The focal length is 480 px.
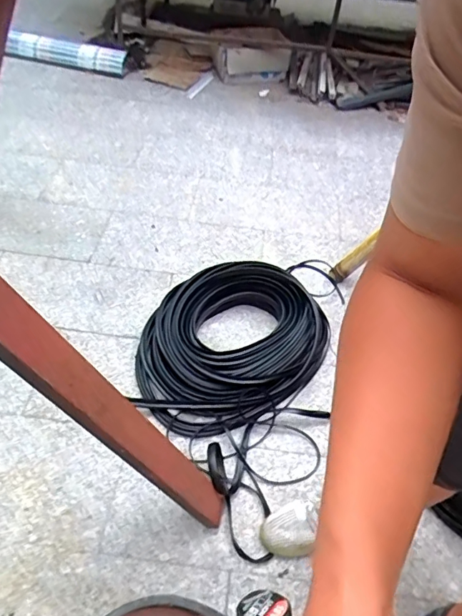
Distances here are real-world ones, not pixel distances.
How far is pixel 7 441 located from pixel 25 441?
4.6 cm

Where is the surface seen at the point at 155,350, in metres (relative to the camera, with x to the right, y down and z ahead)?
(-0.230, 0.129, 1.449)

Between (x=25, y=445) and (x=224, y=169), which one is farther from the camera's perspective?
(x=224, y=169)

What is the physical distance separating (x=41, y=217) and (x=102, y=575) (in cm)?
156.5

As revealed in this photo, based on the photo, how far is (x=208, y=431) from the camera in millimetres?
1281

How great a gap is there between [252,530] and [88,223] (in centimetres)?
146.9

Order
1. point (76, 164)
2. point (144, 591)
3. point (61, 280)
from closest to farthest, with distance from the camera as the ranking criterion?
1. point (144, 591)
2. point (61, 280)
3. point (76, 164)

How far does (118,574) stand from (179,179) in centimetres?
175.0

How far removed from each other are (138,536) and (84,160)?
2.069 metres

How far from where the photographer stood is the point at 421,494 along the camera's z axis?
0.335 meters

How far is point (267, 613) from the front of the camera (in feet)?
1.495

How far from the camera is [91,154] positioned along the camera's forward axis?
261.7 cm

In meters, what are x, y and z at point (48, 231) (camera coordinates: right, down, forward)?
(-0.777, -0.327, 2.026)

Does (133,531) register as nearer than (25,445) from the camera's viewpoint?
Yes

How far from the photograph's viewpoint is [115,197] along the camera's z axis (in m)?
2.200

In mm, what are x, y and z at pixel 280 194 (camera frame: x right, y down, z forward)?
(227, -521, 2175)

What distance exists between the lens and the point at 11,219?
2.178 meters

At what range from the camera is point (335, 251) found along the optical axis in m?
1.893

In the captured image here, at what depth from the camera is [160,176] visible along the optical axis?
234.4 cm

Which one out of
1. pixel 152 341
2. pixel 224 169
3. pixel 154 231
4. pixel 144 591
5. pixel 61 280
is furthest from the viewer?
pixel 224 169

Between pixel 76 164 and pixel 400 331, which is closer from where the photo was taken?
pixel 400 331

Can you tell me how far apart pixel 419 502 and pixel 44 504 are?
1065 mm

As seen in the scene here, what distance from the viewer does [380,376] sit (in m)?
0.356
